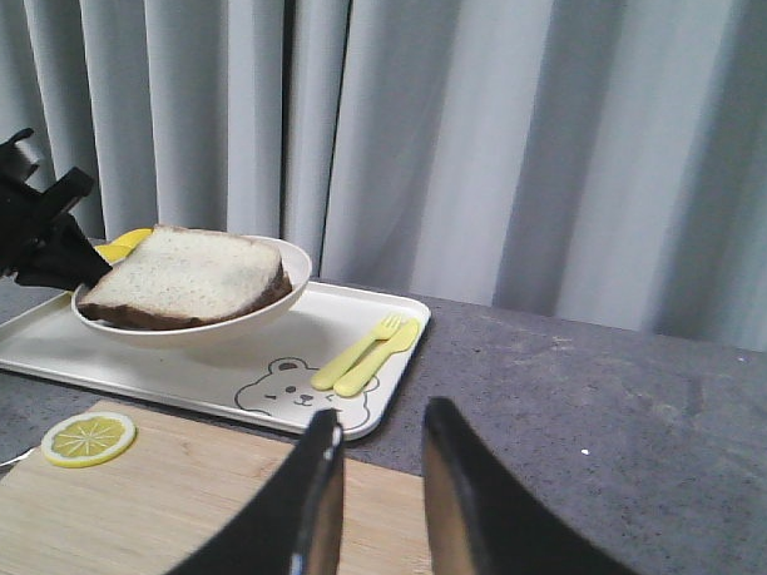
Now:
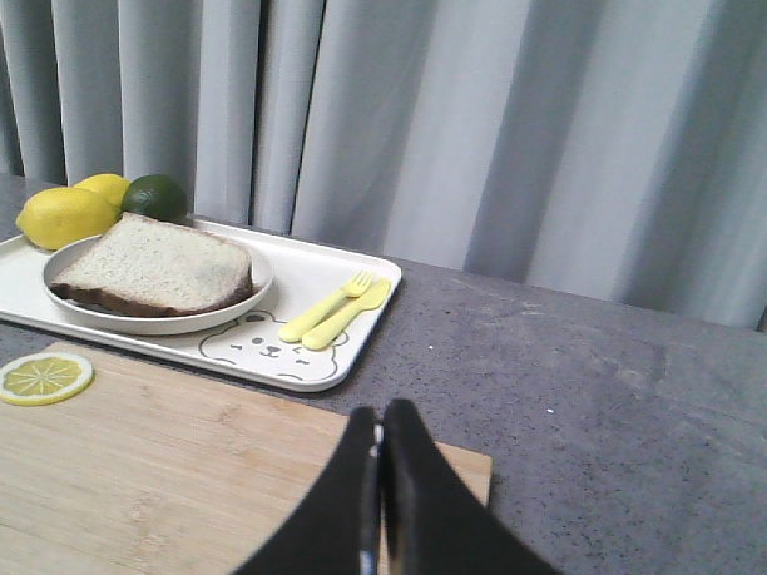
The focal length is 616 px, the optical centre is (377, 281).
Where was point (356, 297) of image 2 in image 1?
[386, 339]
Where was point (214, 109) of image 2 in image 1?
[242, 160]
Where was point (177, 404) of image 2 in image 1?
[215, 460]
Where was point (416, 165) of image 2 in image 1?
[440, 204]
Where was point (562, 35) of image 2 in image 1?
[577, 72]
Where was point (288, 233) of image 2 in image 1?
[317, 276]
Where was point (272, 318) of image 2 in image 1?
[304, 366]
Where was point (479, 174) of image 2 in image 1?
[502, 211]
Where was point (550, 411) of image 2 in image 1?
[585, 452]
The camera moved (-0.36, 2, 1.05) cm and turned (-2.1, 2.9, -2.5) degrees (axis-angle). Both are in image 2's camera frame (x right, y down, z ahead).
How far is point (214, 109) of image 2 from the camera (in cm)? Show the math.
In image 1: (242, 160)
Lens distortion: small
Corrected for the turn = (242, 160) rotated by (2.1, -2.9, 2.5) degrees = (214, 128)
Disparity in y = 128 − 109 = 19 px
Pixels from centre = 128 − 281 = -153 px
Depth = (focal length × move down − pixels from centre × move ahead) / disparity = (616 × 2 − (-153) × 1.05) / 19 = (1232 − (-160.65)) / 19 = 1392.65 / 19 = 73.3 cm
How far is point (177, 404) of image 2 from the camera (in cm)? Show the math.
In image 1: (215, 460)
Lens distortion: small
Corrected for the turn = (215, 460) rotated by (2.1, -2.9, 2.5) degrees = (176, 430)
Disparity in y = 430 − 404 = 26 px
Pixels from centre = 430 − 281 = 149 px
Depth = (focal length × move down − pixels from centre × move ahead) / disparity = (616 × 2 − 149 × 1.05) / 26 = (1232 − 156.45) / 26 = 1075.55 / 26 = 41.4 cm
